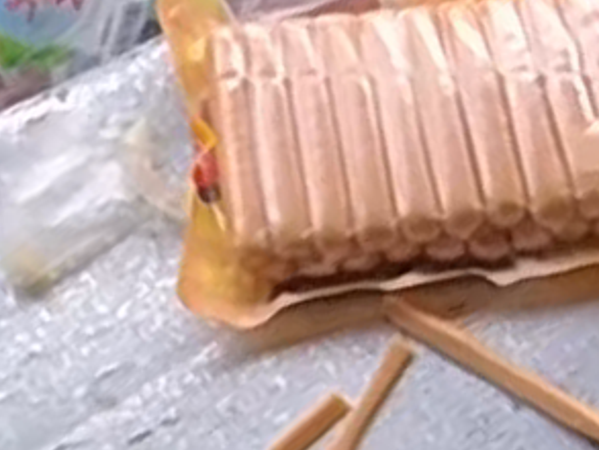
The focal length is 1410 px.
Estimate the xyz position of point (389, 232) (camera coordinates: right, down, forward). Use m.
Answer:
(0.032, 0.003, 0.497)

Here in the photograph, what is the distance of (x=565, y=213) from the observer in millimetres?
491

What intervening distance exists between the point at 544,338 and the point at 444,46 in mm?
116

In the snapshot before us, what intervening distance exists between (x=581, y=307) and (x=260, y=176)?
0.123m

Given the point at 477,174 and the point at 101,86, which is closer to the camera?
the point at 477,174

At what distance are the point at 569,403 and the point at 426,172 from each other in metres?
0.095

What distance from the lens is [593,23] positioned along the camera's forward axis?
1.691 ft

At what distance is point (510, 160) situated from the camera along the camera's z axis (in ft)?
1.623

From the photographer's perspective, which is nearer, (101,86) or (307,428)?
(307,428)

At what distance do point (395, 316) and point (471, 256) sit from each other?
35 millimetres

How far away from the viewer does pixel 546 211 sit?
0.492m

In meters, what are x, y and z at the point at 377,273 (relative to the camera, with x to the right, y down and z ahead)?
(0.028, 0.017, 0.504)

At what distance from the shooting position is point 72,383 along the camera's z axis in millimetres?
508

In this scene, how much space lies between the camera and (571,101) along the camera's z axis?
50.3 cm

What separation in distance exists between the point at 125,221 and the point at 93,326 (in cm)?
4.1

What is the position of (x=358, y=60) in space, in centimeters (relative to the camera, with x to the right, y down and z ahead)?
(2.2, -6.1, 52.3)

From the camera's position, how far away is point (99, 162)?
1.758 ft

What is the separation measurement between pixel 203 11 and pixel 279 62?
0.143ft

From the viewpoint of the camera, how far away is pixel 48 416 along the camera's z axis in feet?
1.650

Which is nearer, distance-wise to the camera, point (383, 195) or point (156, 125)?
point (383, 195)

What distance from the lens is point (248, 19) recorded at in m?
0.547
